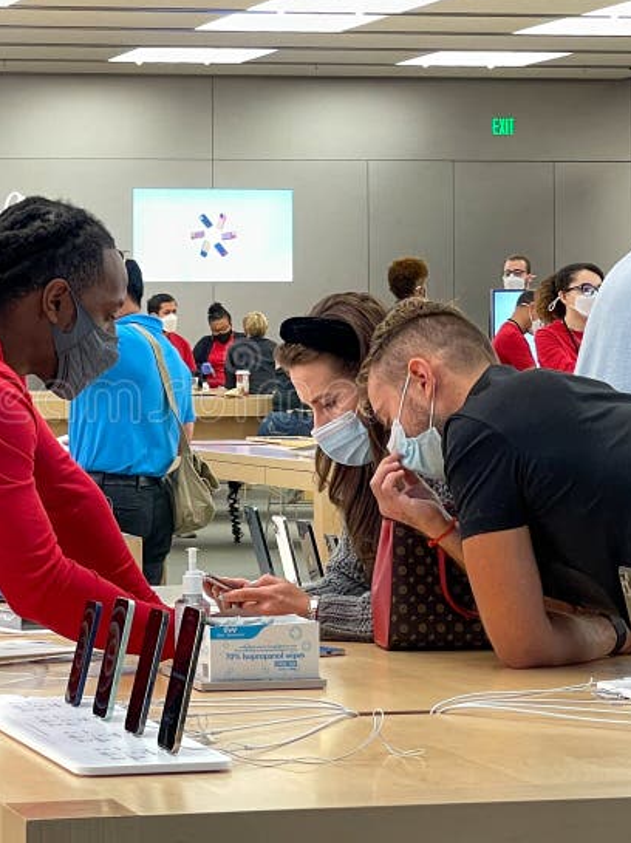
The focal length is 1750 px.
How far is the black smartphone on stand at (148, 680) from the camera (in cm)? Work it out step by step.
Opposite edges: (161, 610), (131, 734)
True span ≈ 13.6 cm
Span in pixels = sqrt((161 - 131)^2 + (734 - 610)^2) = 128 px
Distance from the camera = focal length * true span / span in pixels = 1750 * 13.6 / 128 = 185.9 cm
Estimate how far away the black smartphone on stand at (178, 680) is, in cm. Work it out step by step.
Opposite edges: (195, 608), (167, 752)
True span ≈ 15.0 cm
Span in pixels = sqrt((195 - 167)^2 + (752 - 608)^2) = 147 px
Distance from the camera = focal length * true span / span in pixels = 1750 * 15.0 / 147 = 178.6 cm
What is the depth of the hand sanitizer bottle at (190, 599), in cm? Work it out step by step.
Opposite edges: (196, 548), (176, 639)
True span ≈ 13.2 cm
Span in pixels = sqrt((196 - 176)^2 + (639 - 548)^2) = 93 px
Distance from the camera = focal length * true span / span in pixels = 1750 * 13.2 / 93 = 248.4 cm
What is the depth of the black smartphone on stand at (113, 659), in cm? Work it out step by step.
Opposite edges: (125, 599), (101, 718)
True span ≈ 13.7 cm
Span in pixels = sqrt((125 - 101)^2 + (718 - 599)^2) = 121 px
Distance from the camera = focal length * true span / span in pixels = 1750 * 13.7 / 121 = 198.1 cm
